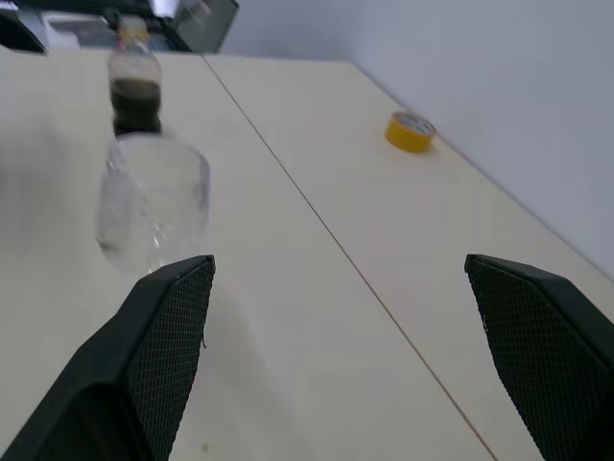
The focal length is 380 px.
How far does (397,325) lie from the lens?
378mm

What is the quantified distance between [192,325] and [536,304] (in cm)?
7.2

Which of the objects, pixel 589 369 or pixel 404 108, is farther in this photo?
pixel 404 108

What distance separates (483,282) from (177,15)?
1112 millimetres

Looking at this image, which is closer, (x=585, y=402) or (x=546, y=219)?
(x=585, y=402)

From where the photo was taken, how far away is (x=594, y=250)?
55.1cm

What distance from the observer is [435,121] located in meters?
0.74

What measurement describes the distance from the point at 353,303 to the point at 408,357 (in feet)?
0.24

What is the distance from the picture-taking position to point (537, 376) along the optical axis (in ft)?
0.24

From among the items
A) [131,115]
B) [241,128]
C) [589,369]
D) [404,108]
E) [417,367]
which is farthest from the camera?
[404,108]

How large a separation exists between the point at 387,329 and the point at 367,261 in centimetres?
8.8

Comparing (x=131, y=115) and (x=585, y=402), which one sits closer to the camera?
(x=585, y=402)

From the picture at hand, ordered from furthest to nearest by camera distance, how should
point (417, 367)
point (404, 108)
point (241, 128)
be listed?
point (404, 108) > point (241, 128) > point (417, 367)

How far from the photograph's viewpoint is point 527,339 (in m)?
0.08

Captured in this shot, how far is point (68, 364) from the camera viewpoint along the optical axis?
0.06 meters

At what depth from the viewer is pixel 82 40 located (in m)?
0.92

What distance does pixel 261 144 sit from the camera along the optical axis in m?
0.55

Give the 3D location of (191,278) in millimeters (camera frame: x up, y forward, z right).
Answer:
(-11, 85, -25)

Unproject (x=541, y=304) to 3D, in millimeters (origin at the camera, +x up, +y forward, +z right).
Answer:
(-15, 72, 46)

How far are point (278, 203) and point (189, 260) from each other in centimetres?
37.0

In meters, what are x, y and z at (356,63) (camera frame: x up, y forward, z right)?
(0.379, 0.877, 0.124)

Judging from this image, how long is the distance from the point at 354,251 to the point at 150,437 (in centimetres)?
38.6

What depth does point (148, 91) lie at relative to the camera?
43.4 centimetres
